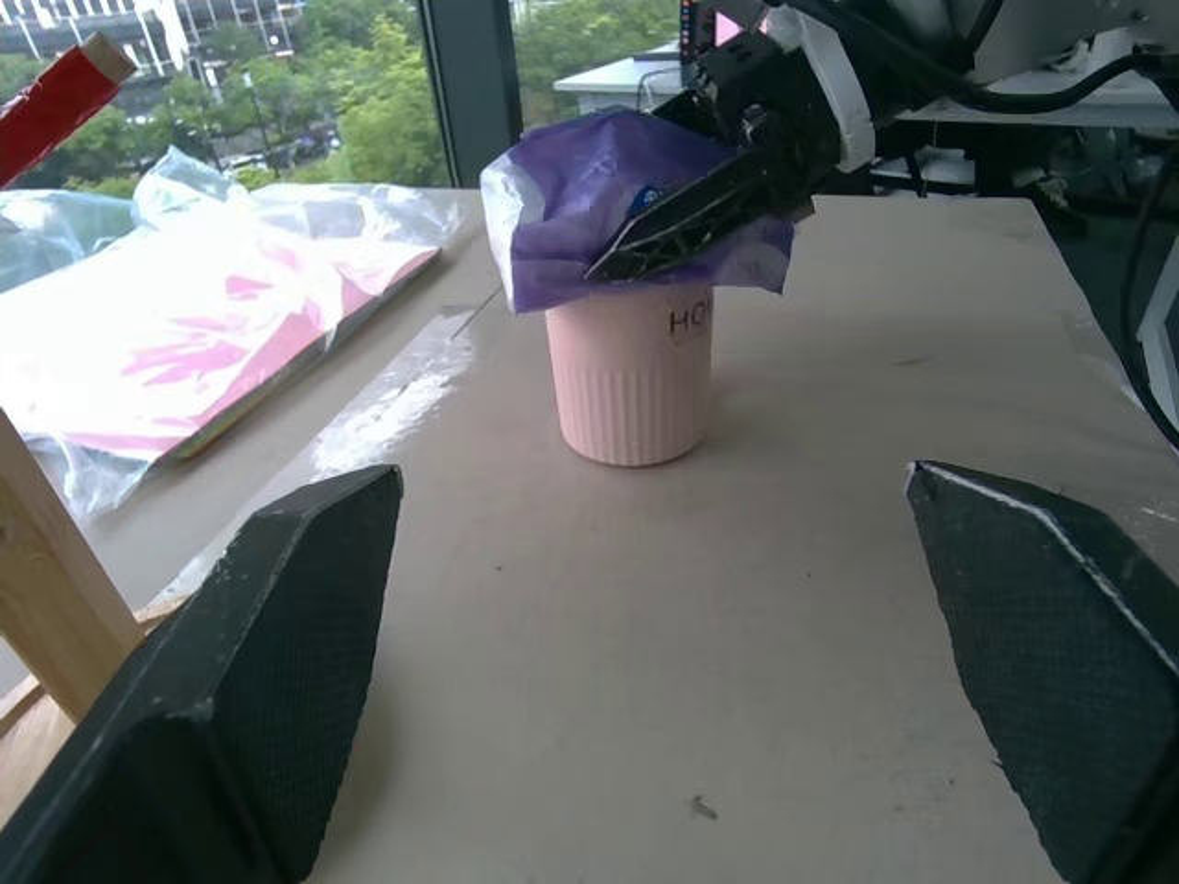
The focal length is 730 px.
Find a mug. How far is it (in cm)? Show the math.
Location: (632, 378)
Edges: (555, 387), (709, 368)
Span in pixels = sqrt((709 - 555)^2 + (387 - 368)^2) = 155 px
Real span ≈ 7.1 cm
Distance from the camera = focal length * real span / span in pixels = 730 * 7.1 / 155 = 33.4 cm
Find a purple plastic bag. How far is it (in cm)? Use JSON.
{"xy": [629, 203], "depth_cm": 26.1}
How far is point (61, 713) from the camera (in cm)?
23.3
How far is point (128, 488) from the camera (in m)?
0.351
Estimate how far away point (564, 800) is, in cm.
21.7
